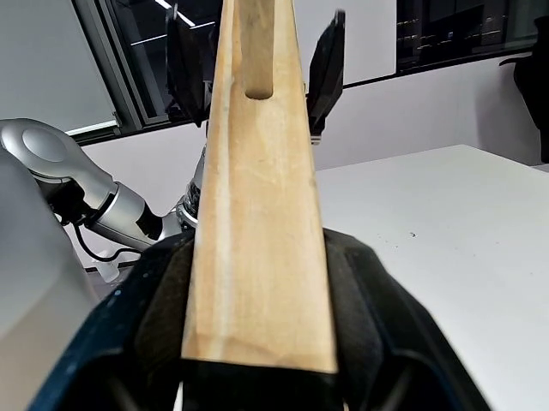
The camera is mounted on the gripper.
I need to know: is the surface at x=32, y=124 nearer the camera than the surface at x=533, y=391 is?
no

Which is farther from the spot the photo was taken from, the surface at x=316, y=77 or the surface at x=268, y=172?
the surface at x=316, y=77

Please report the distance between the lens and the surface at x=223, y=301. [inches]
2.7 inches

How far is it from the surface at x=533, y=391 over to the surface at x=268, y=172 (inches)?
12.9 inches

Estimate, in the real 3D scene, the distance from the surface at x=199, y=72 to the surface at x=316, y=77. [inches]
2.2 inches

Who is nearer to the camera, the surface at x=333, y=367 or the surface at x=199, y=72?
the surface at x=333, y=367

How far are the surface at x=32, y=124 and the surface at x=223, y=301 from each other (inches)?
13.3 inches

